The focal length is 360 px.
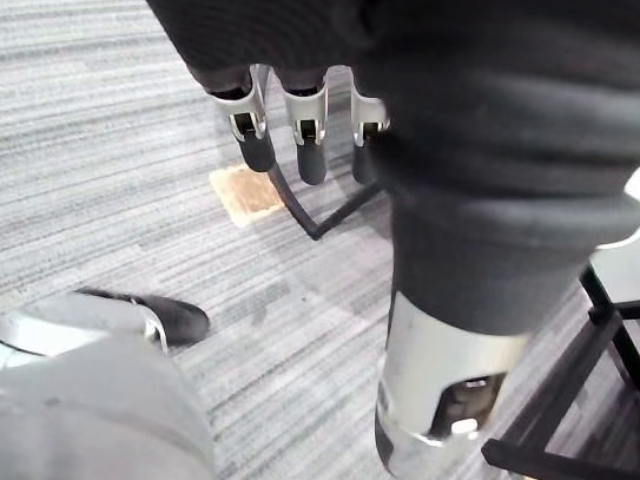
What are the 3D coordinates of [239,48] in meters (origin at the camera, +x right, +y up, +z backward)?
(-0.017, 0.041, -0.083)

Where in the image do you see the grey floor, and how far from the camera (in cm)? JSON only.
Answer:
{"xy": [105, 206], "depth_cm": 63.0}

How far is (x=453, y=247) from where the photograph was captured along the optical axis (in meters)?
0.062

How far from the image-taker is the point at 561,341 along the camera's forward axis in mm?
961

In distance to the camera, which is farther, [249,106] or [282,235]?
[282,235]

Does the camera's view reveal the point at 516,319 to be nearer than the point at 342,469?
Yes

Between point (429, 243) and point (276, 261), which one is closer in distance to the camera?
point (429, 243)

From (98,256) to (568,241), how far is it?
2.215 ft

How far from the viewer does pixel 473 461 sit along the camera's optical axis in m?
0.725

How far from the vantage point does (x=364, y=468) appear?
0.643m

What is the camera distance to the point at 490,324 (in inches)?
2.68

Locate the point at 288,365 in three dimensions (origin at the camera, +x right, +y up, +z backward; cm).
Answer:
(-5.8, -23.2, -65.4)

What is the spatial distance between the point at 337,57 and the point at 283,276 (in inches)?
25.32

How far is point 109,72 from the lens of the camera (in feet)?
2.303

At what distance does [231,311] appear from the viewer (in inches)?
25.53

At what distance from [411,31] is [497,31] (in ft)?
0.041

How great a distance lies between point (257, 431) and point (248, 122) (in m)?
0.592

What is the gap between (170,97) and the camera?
730mm
